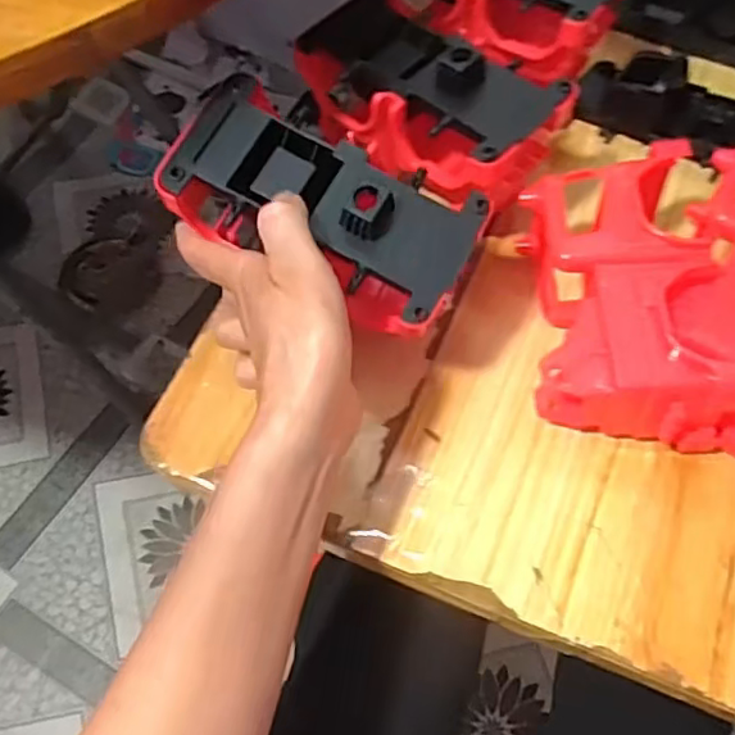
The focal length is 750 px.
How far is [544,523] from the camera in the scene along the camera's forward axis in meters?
0.384

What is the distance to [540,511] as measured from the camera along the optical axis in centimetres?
38.7

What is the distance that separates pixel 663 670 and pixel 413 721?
136 mm

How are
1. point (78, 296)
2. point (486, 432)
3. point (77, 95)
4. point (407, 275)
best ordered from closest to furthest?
point (407, 275) → point (486, 432) → point (78, 296) → point (77, 95)

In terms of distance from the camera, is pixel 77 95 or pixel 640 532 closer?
pixel 640 532

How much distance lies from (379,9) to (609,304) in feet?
0.742

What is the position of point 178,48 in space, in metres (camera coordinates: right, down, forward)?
(-0.328, -0.556, 1.304)

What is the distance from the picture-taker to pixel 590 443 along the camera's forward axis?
0.403 meters

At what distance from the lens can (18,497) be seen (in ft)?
3.158

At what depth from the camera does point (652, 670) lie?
1.142 feet

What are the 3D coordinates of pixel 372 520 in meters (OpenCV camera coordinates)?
(0.003, 0.078, 0.386)

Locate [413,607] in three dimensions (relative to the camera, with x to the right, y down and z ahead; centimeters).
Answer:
(2.6, 13.4, 42.1)

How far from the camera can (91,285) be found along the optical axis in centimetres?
112.2

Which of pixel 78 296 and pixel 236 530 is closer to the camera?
pixel 236 530

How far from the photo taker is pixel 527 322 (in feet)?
1.433

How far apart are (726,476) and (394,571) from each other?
0.583 ft

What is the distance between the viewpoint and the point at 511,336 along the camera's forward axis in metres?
0.434

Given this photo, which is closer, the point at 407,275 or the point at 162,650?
the point at 162,650

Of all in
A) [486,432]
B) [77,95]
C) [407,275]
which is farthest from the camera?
[77,95]

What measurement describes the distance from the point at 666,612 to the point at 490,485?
10.2 centimetres

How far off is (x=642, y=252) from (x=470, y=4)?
0.203m

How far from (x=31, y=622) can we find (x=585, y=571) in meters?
0.753

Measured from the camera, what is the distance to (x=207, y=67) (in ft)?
4.366
